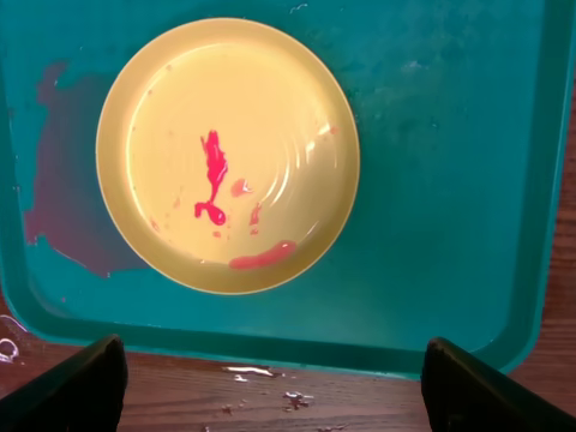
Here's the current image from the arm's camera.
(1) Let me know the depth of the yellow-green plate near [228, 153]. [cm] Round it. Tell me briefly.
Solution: The estimated depth of the yellow-green plate near [228, 153] from the camera is 28 cm.
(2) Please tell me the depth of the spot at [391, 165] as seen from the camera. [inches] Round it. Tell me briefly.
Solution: The distance between the lens and the spot at [391, 165] is 11 in.
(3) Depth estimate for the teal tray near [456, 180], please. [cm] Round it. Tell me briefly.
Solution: From the lens, the teal tray near [456, 180] is about 26 cm away.
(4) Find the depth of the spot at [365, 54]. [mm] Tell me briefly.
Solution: Looking through the camera, the spot at [365, 54] is about 256 mm away.
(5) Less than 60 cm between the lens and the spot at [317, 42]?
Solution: Yes
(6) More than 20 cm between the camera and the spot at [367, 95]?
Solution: Yes
